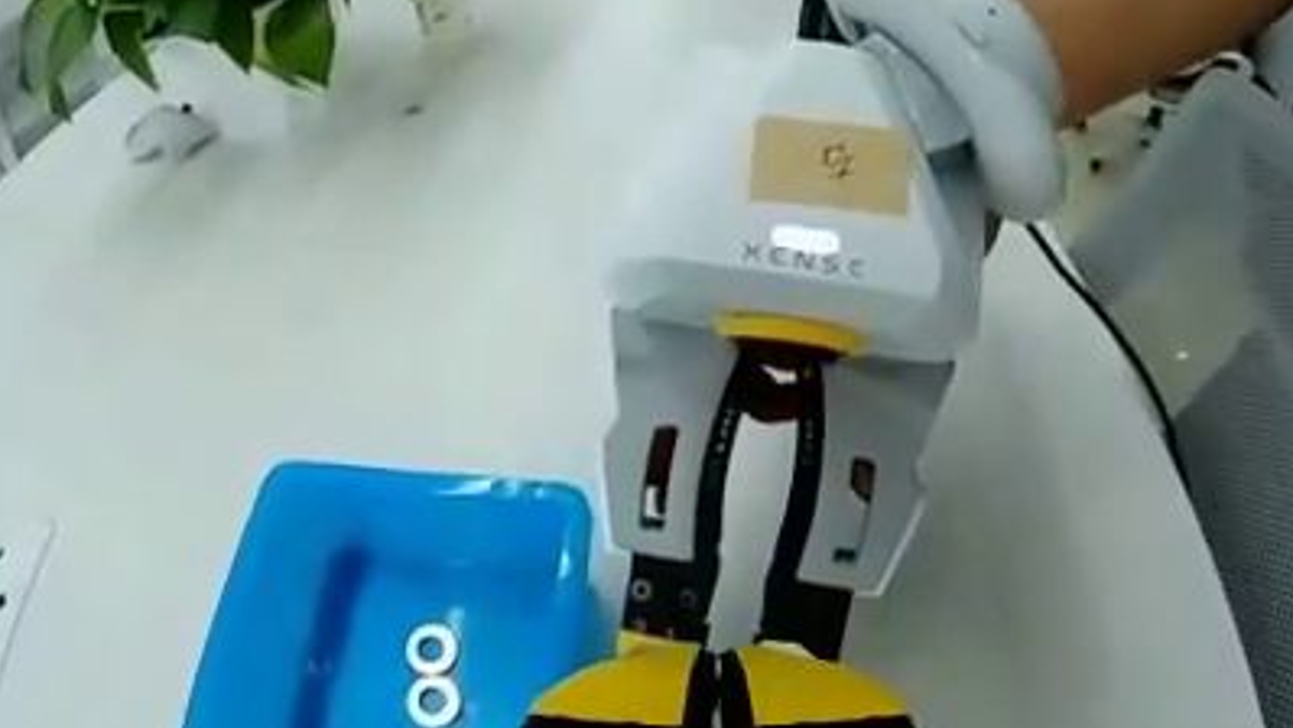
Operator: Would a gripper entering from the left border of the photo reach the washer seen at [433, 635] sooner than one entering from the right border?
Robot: yes
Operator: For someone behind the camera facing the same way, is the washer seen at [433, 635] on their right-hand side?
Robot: no
